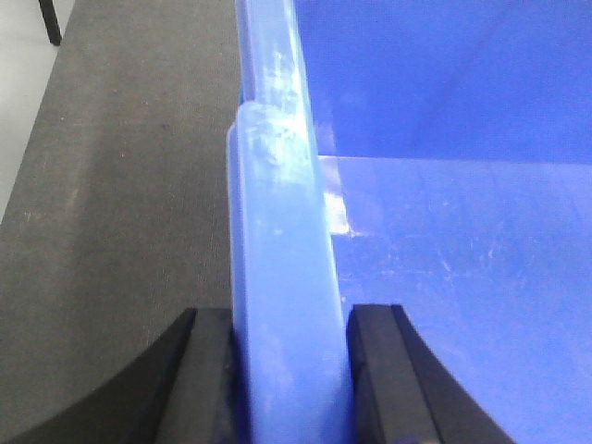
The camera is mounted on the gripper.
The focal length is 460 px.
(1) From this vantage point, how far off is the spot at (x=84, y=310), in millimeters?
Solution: about 407 millimeters
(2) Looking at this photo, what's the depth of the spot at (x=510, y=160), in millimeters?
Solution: about 353 millimeters
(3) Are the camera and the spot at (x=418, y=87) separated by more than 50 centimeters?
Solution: no
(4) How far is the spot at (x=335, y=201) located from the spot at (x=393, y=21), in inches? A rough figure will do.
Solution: about 5 inches
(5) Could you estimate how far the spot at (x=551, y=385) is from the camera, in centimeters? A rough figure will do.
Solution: about 28 centimeters
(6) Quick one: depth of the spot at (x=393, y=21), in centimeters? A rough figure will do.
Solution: about 23 centimeters
